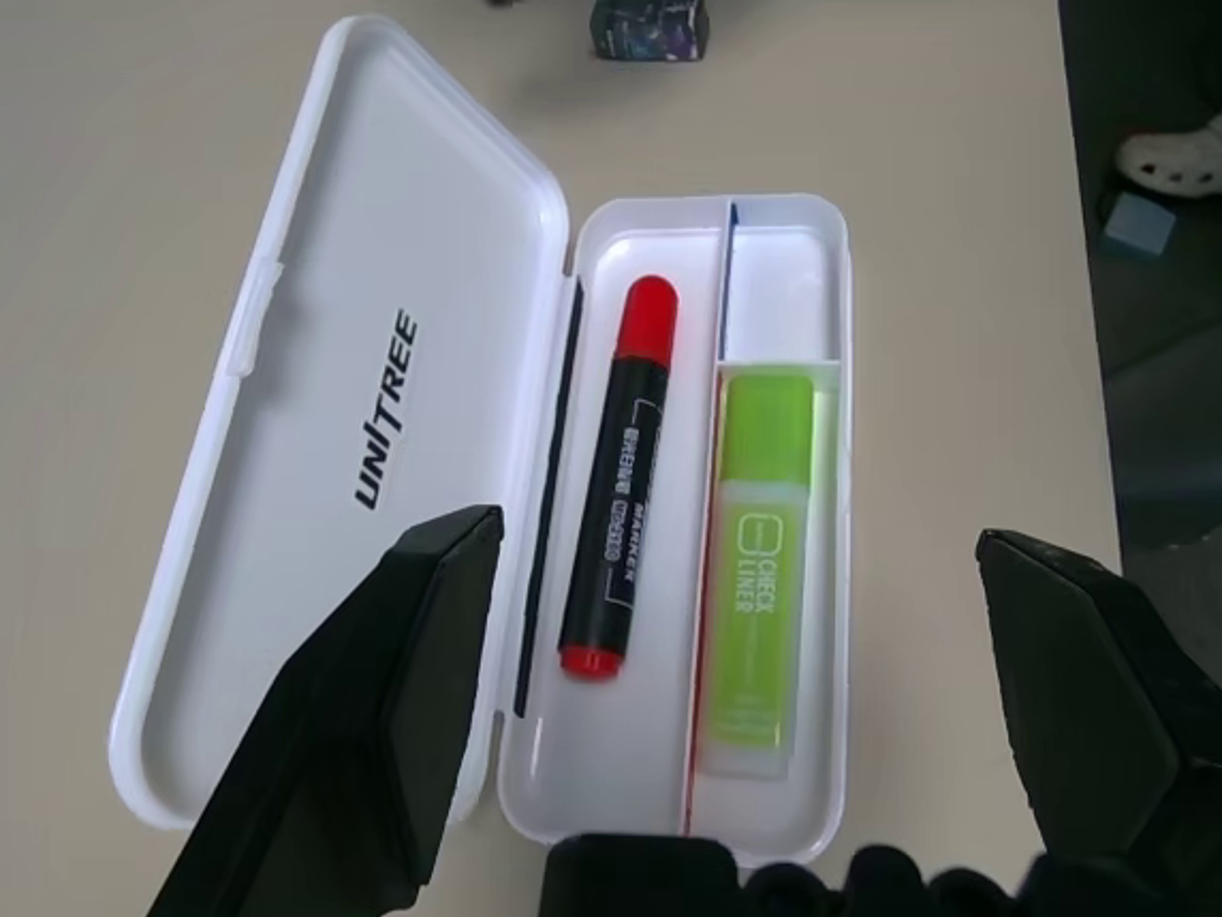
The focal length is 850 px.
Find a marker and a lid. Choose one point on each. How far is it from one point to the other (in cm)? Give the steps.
Marker: pixel (601, 603), depth ≈ 22.5 cm
Lid: pixel (387, 375), depth ≈ 21.3 cm
Gap in the image plane ≈ 7.9 cm
Depth gap = 22.5 - 21.3 = 1.2 cm
Distance = √(gap in the image plane² + depth gap²) = √(7.9² + 1.2²) = 8.0 cm
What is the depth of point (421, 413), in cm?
22.1
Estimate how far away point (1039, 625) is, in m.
0.102
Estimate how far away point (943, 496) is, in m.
0.238
